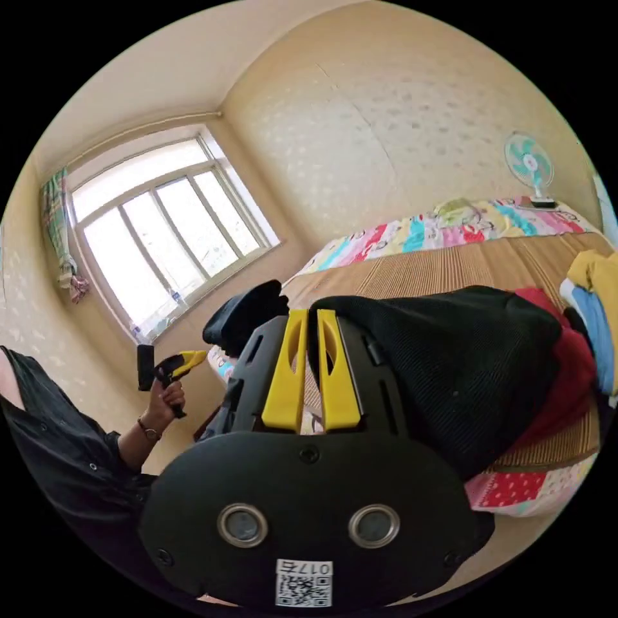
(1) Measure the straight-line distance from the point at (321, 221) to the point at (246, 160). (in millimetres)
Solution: Roughly 1416 mm.
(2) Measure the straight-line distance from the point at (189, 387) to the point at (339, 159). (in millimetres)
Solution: Roughly 2769 mm.
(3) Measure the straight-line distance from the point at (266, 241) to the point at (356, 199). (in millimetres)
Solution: Roughly 1279 mm.
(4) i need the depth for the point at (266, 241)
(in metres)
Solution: Roughly 2.306 m.
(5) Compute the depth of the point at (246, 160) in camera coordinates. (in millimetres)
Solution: Roughly 1864 mm.
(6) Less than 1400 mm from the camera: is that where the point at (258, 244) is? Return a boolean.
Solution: False
